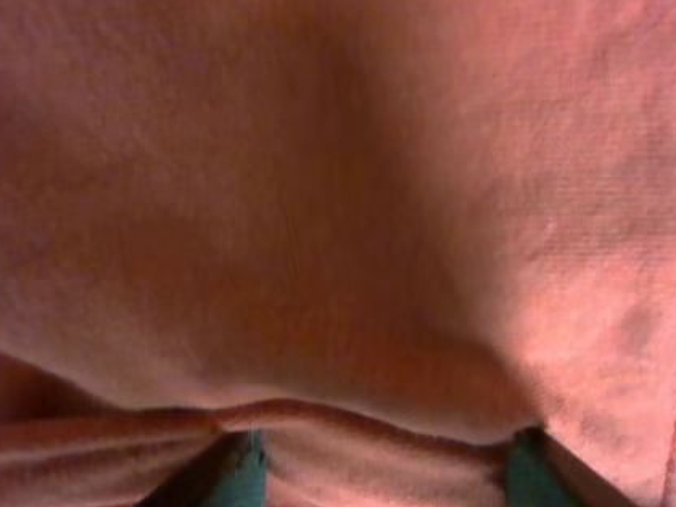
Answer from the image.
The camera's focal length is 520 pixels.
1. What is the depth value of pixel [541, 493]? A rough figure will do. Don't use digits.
Seven centimetres.
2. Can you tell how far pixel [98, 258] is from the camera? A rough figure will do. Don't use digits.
Eight centimetres.
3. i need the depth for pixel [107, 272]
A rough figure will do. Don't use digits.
Eight centimetres.
